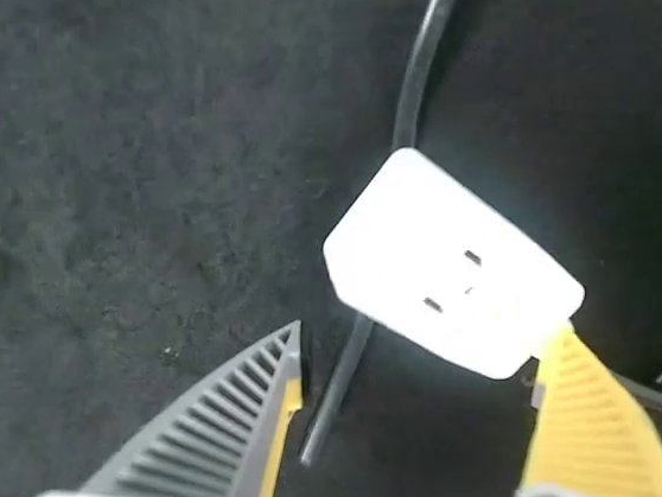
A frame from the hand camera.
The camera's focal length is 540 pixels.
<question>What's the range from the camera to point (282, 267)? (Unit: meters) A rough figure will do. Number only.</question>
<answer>0.13</answer>
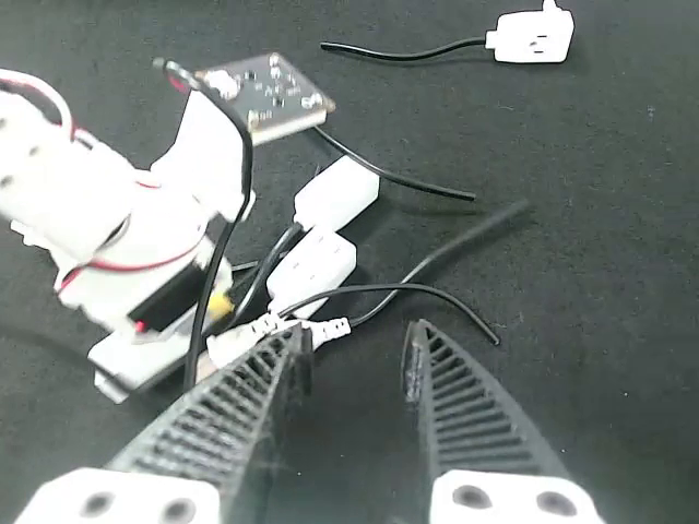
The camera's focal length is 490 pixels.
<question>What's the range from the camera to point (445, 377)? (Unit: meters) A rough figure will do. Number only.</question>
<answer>0.11</answer>
